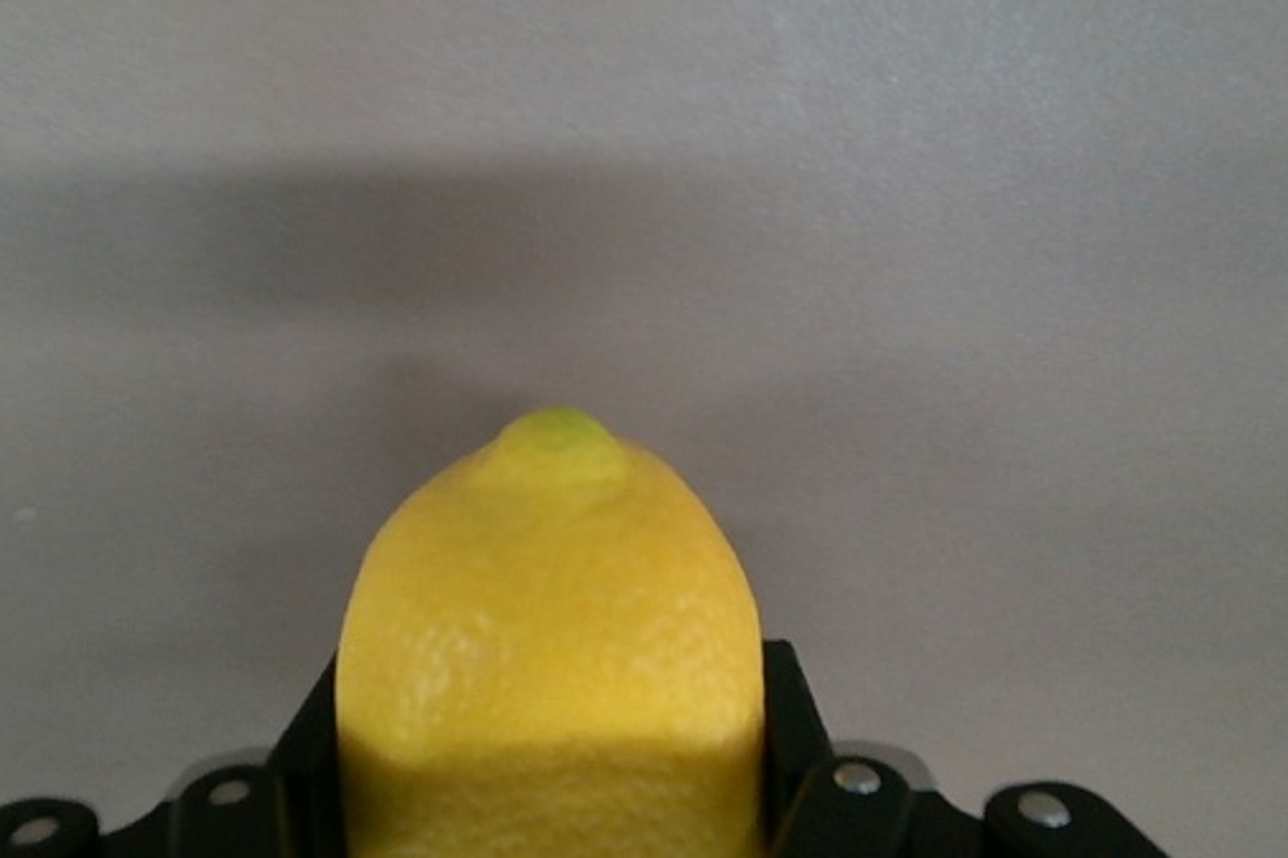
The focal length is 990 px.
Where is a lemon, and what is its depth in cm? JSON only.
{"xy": [553, 691], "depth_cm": 11.3}
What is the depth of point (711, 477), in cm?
20.2
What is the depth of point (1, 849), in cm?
10.1
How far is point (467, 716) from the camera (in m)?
0.113
